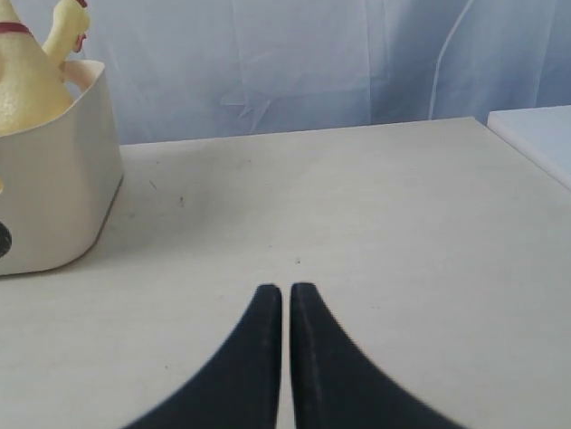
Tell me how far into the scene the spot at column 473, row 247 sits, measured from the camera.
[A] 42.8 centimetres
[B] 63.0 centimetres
A
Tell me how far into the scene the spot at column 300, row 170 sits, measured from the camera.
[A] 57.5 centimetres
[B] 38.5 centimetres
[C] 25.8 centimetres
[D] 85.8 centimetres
A
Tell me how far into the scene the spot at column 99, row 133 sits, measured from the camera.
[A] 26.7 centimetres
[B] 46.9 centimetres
B
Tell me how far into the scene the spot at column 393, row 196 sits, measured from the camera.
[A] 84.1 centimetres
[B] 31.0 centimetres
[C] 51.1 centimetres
C
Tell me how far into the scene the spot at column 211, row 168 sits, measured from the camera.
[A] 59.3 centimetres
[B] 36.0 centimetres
A
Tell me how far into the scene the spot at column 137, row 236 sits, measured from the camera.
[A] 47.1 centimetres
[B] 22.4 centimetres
A
